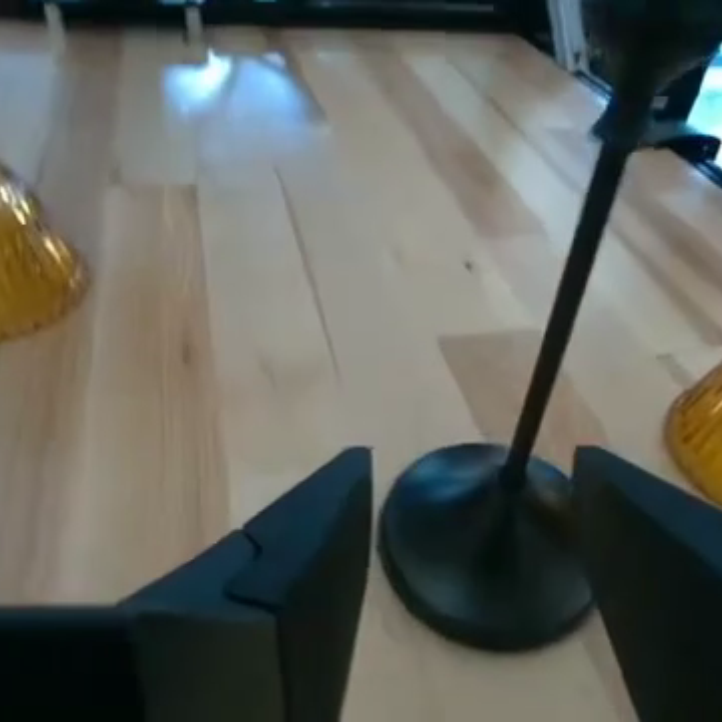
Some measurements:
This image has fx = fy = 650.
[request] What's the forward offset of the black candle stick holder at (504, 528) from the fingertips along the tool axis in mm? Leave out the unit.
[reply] 60
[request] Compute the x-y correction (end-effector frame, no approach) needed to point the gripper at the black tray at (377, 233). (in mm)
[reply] not found
